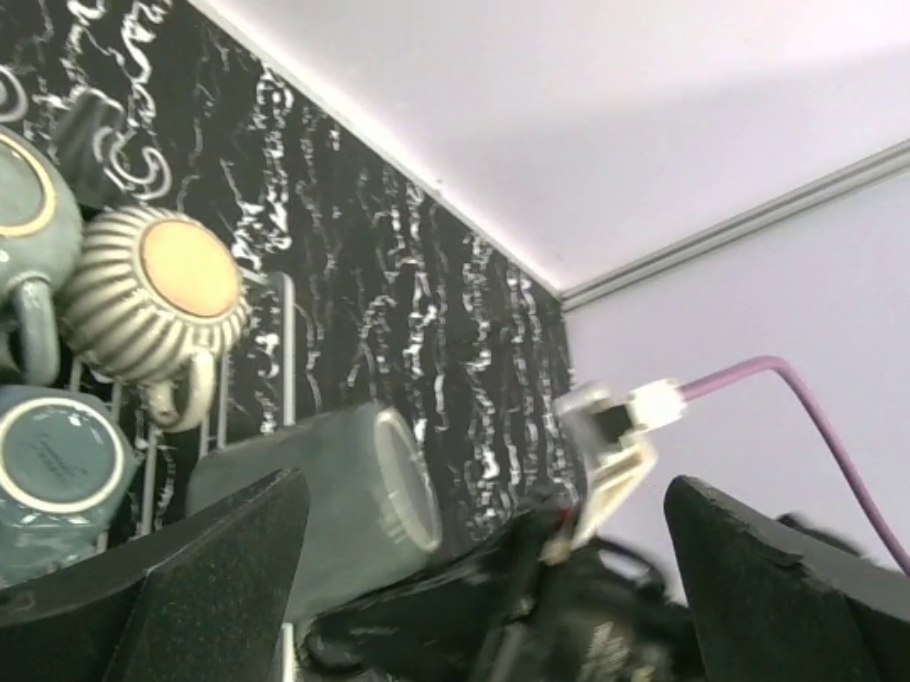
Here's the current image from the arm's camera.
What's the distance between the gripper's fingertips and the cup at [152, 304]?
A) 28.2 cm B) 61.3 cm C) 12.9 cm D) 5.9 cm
A
